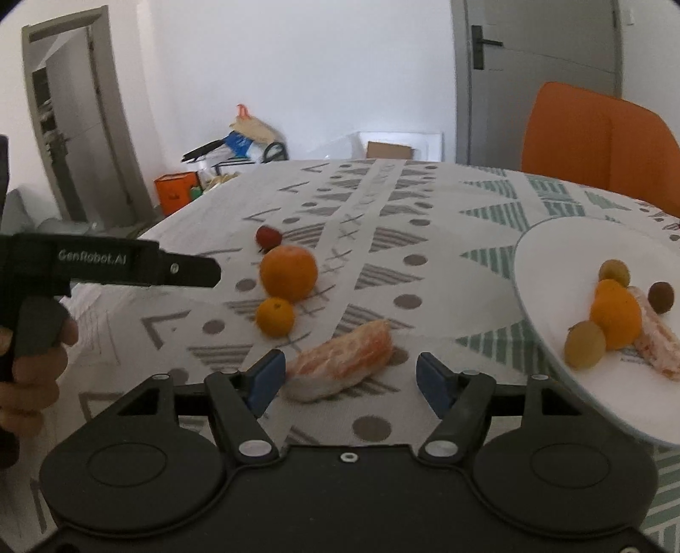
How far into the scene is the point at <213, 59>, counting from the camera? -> 1.522 m
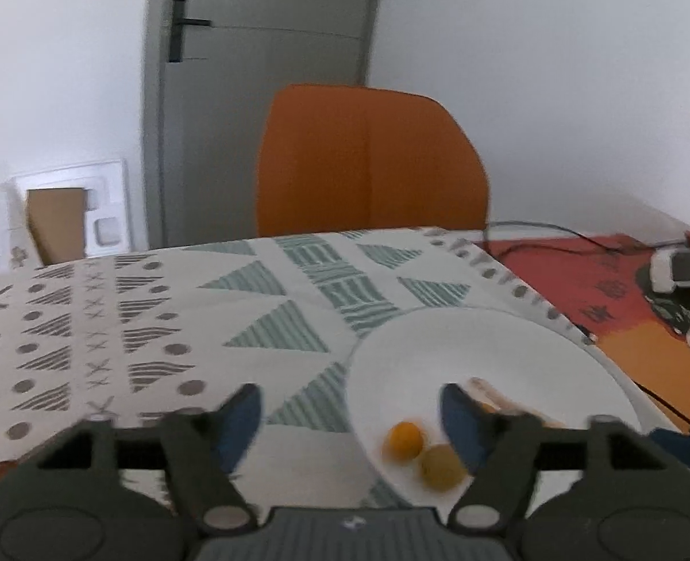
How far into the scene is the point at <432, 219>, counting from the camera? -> 0.804 m
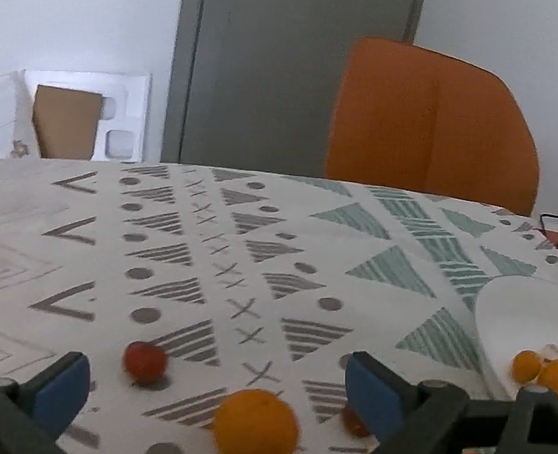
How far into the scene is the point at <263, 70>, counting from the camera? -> 1.588 m
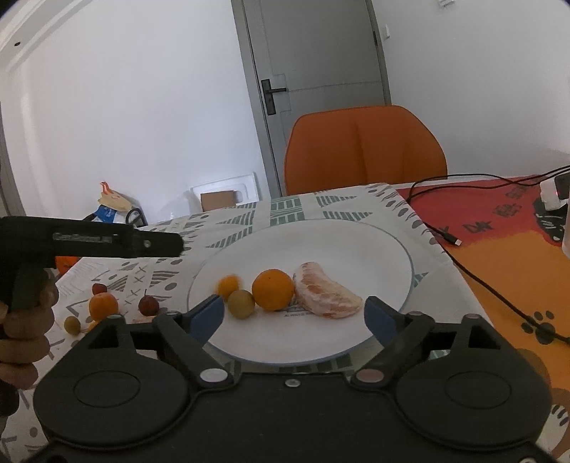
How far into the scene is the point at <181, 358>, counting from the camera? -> 0.061 m
